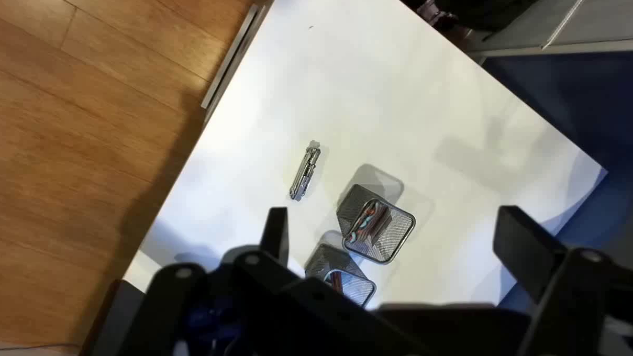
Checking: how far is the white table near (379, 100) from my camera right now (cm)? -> Somewhere near 64.0 cm.
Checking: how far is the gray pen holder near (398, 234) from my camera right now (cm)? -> Somewhere near 61.1 cm.
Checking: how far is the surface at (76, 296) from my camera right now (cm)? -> Somewhere near 147.4 cm.
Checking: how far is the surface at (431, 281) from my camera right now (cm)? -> Somewhere near 80.9 cm.
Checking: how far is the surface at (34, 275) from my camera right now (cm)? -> Somewhere near 141.6 cm.
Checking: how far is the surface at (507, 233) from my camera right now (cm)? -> Somewhere near 15.0 cm.
